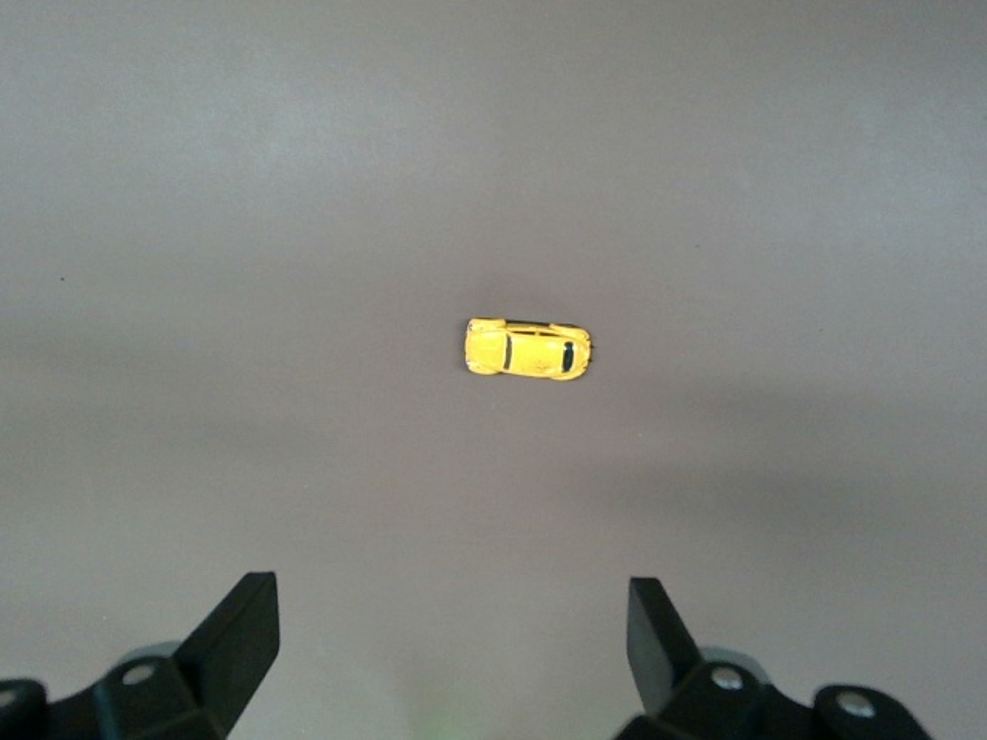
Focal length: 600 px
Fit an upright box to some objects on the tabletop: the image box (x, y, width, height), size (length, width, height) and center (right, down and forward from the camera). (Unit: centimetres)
- yellow toy car: [464, 318, 128, 63], [10.5, 4.5, 3.6], [2.9, -1.9, 50.5] cm

